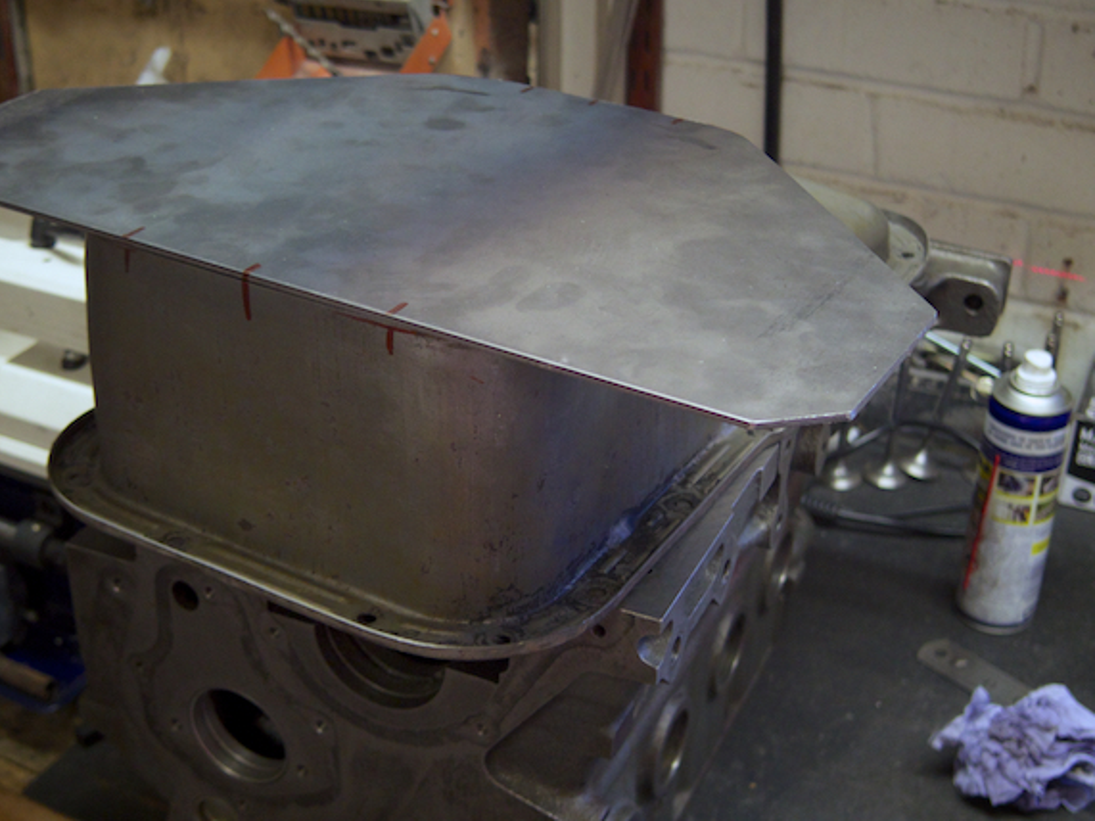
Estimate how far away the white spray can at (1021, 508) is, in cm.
112.3
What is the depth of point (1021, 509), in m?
1.097
